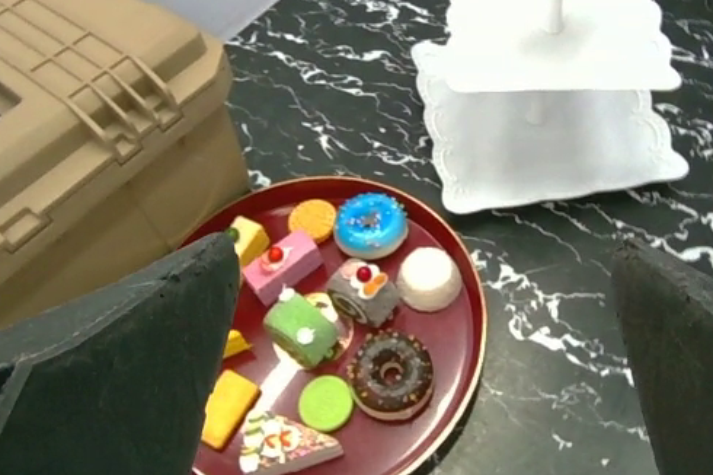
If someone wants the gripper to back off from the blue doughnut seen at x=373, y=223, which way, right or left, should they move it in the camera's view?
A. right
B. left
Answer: A.
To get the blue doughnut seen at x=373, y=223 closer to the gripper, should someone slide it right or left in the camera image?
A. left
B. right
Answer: B.
